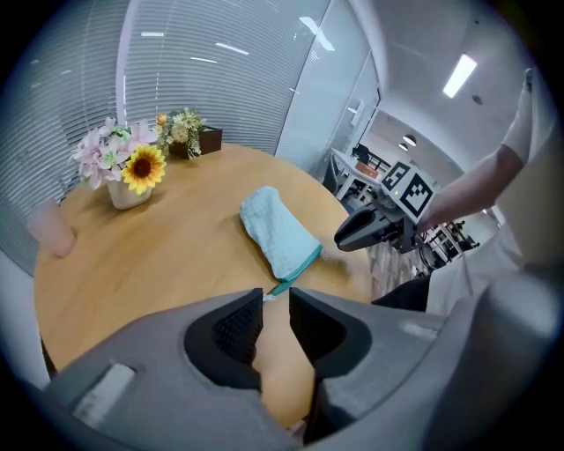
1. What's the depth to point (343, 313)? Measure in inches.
2.6 in.
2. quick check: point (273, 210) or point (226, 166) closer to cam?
Point (273, 210).
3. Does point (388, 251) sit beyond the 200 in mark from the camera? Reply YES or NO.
NO.
